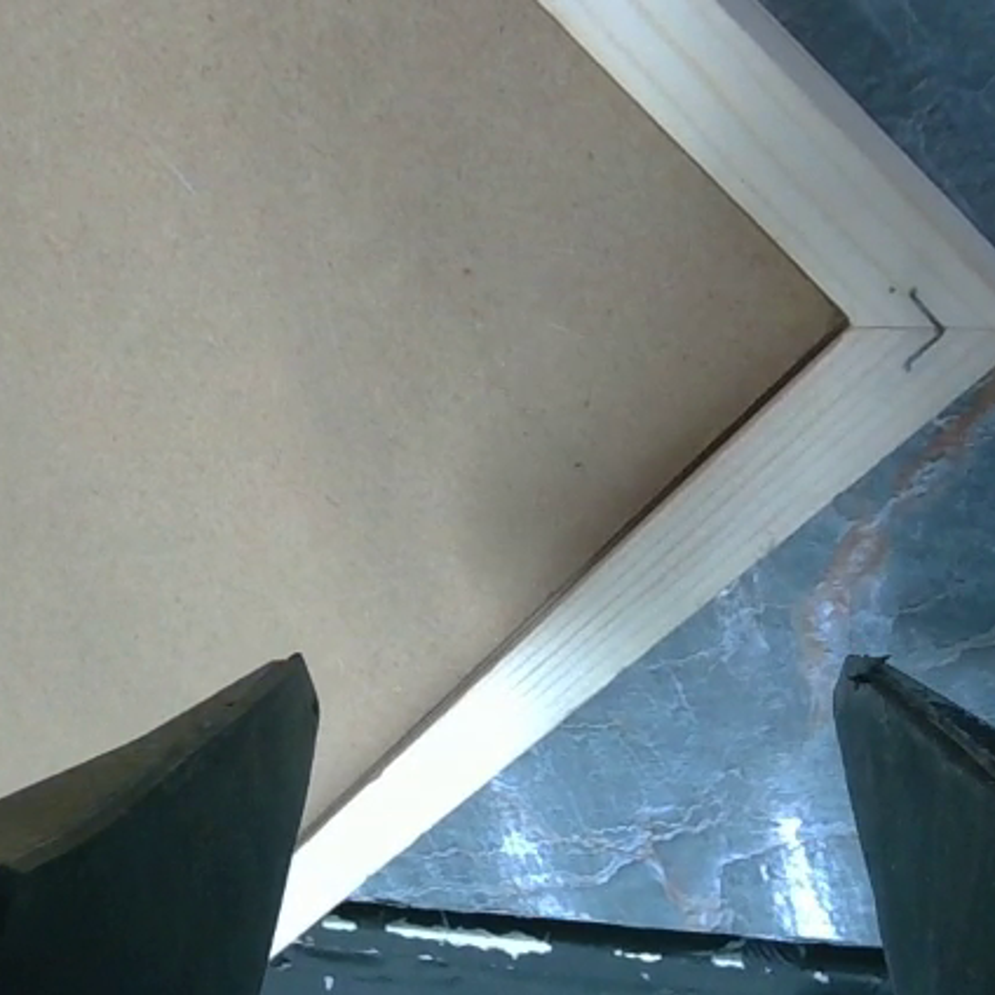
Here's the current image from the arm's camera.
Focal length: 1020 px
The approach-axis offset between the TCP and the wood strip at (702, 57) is 0.045 meters.
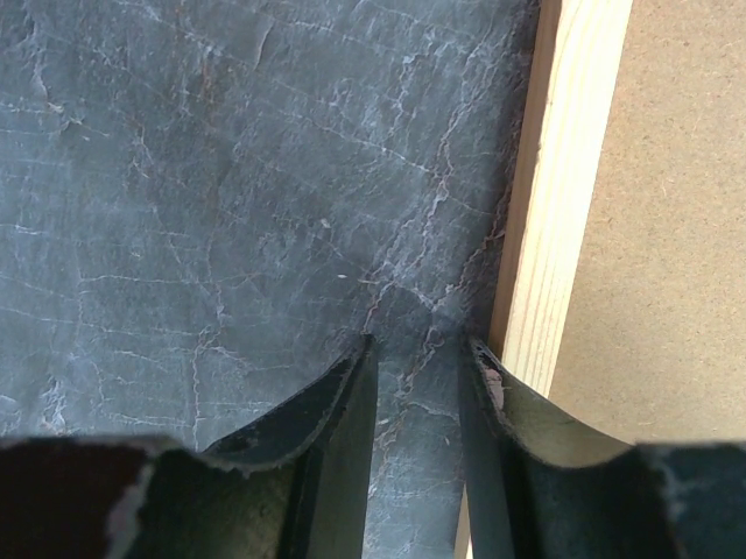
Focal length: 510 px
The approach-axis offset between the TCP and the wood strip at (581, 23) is 0.030 meters.
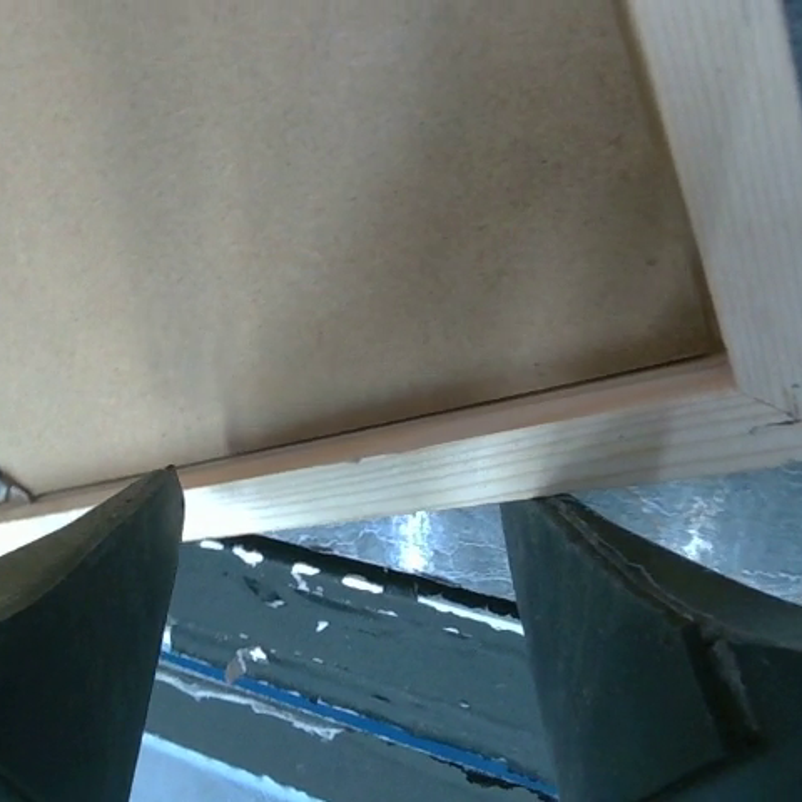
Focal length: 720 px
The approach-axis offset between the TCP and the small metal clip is 0.032 meters.
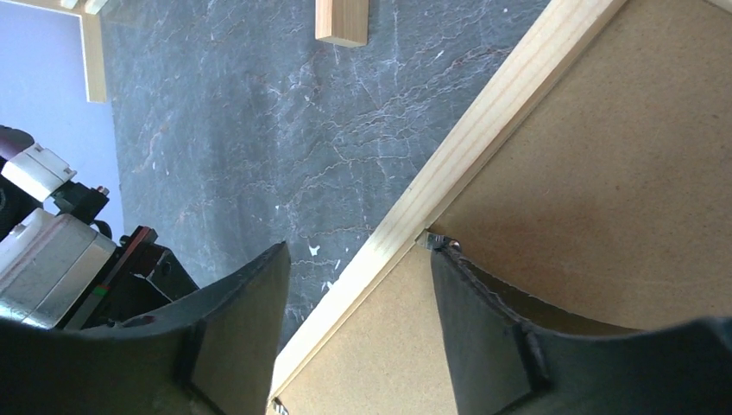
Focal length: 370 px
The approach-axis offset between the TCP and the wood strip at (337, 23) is 0.090 meters.
